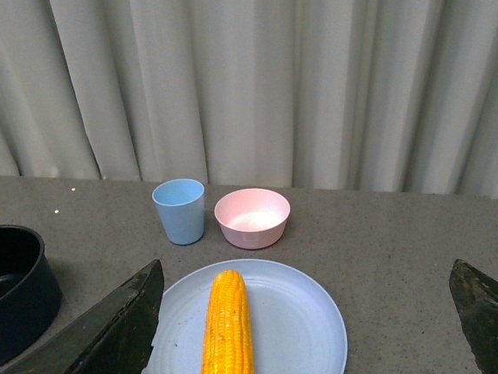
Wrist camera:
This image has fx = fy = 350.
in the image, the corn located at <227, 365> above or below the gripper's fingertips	below
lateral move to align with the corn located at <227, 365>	left: 4.8cm
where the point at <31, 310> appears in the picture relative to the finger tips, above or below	below
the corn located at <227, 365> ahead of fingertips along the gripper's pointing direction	11.8cm
